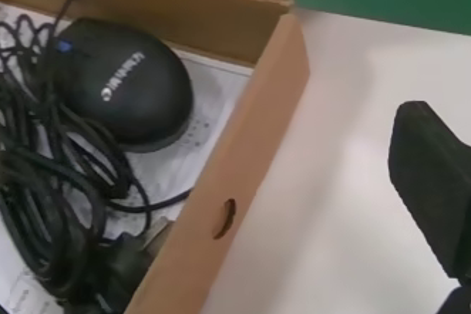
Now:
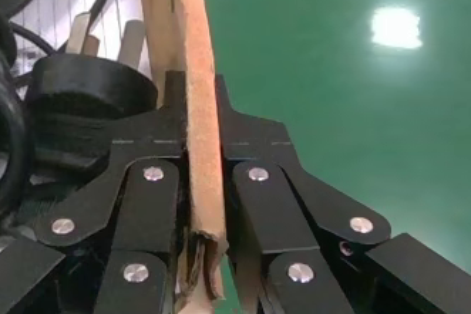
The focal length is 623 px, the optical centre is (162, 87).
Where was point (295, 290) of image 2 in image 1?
on the gripper
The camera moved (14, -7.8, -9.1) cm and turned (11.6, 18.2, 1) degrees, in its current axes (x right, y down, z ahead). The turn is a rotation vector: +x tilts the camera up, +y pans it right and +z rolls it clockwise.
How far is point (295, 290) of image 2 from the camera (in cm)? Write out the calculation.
Same point in image 1: it moves with the camera, so can't triangulate
Depth ≈ 8.4 cm
